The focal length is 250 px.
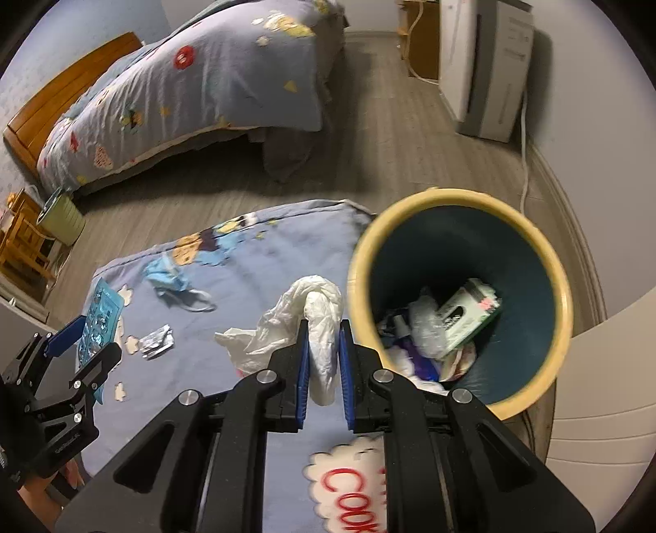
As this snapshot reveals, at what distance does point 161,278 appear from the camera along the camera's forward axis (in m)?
0.280

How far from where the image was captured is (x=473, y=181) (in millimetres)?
621

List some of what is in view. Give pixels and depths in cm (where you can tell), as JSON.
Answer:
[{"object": "crumpled white plastic bag", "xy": [287, 312], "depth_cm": 11.7}, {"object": "yellow-rimmed trash bin", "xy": [451, 201], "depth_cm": 27.1}, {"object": "silver foil wrapper", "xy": [156, 342], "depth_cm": 26.7}, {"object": "small green bin", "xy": [62, 217]}, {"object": "bed", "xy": [205, 82], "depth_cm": 46.9}, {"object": "blue face mask", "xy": [172, 279], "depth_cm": 27.5}]

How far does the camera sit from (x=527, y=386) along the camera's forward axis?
0.162 meters

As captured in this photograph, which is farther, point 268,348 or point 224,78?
point 224,78

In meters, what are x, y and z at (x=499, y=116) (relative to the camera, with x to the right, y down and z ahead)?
(0.622, -0.545, 0.615)

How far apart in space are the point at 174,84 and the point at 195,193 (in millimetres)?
396

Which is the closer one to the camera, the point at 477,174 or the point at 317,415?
the point at 317,415

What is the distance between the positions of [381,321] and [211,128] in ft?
2.167

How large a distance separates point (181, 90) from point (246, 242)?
581 millimetres

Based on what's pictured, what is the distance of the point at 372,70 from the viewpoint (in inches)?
45.43

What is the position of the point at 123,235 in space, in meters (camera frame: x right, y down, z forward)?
(-0.801, -0.130, 0.761)

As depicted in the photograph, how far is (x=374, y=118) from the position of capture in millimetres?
838

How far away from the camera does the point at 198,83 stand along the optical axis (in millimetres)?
471

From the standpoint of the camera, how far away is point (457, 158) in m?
0.676

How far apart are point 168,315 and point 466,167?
0.836m

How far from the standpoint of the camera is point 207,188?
0.770 m

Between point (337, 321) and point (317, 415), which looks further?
point (317, 415)
